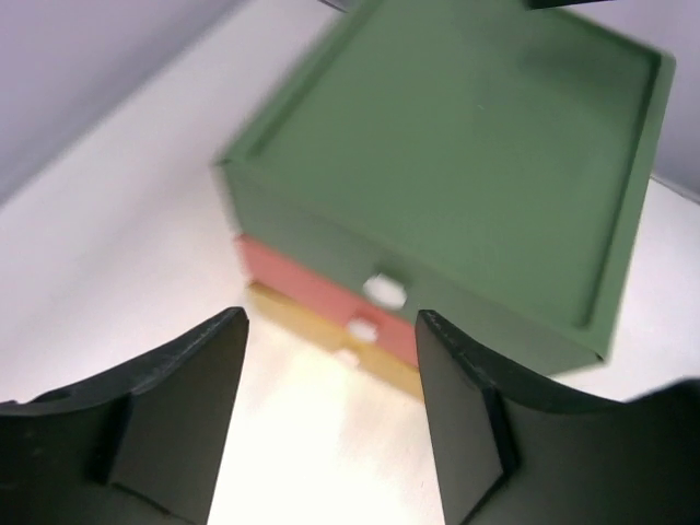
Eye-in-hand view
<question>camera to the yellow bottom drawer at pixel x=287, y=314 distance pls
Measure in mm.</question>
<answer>About 356 mm.</answer>
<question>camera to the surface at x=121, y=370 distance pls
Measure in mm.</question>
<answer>About 90 mm.</answer>
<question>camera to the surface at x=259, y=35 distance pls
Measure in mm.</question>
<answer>About 533 mm.</answer>
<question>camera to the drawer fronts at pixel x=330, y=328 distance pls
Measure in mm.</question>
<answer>About 330 mm.</answer>
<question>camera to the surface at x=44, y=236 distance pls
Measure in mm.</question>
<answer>About 395 mm.</answer>
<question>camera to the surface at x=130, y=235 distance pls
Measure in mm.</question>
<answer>About 406 mm.</answer>
